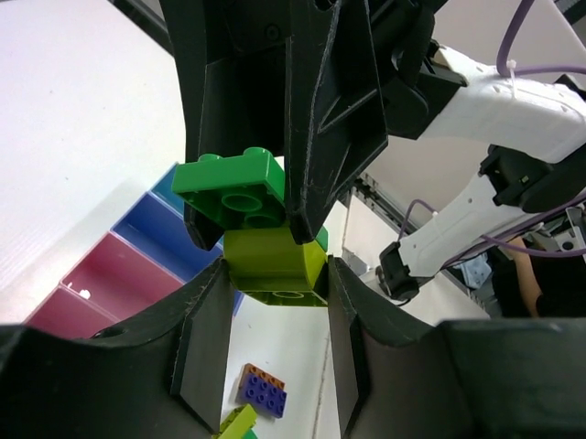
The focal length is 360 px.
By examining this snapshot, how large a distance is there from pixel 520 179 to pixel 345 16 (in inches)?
13.97

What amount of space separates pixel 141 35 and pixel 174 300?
76.1 cm

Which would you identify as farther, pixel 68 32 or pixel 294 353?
pixel 68 32

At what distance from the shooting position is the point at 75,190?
0.446 metres

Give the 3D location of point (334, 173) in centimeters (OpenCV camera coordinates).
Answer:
(1.4, -1.8, 13.6)

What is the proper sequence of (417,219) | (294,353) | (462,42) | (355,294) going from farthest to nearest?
(417,219) → (462,42) → (294,353) → (355,294)

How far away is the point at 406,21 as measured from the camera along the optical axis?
0.743ft

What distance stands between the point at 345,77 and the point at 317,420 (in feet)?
1.606

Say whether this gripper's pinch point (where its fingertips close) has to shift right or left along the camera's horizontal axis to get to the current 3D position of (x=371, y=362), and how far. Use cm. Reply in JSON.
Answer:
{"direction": "right", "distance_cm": 1.8}

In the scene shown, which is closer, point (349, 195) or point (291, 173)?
point (291, 173)

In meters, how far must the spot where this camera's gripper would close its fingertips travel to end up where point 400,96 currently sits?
0.161

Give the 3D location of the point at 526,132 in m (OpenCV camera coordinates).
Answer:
(0.212, -0.081, 0.327)

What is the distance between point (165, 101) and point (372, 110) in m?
0.581

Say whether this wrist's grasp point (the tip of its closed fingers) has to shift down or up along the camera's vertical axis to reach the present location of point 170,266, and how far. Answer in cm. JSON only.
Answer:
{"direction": "down", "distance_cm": 4.3}

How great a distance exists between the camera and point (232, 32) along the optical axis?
15.8cm

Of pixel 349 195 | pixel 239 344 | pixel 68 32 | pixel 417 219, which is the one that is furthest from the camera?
pixel 417 219

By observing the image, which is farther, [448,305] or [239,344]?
[448,305]

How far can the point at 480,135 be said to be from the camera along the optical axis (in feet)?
1.047

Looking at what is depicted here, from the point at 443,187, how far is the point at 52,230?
2.984 ft

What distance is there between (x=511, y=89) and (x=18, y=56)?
1.994 ft

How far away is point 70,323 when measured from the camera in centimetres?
34.8

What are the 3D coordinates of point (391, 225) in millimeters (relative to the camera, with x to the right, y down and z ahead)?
(255, 15, 966)

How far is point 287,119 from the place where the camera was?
0.388ft

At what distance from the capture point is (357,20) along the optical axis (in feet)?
0.448

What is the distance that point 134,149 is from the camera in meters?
0.541

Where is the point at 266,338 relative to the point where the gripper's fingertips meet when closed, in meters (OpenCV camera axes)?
(-0.036, 0.155, 0.372)

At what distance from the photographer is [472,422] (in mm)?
31
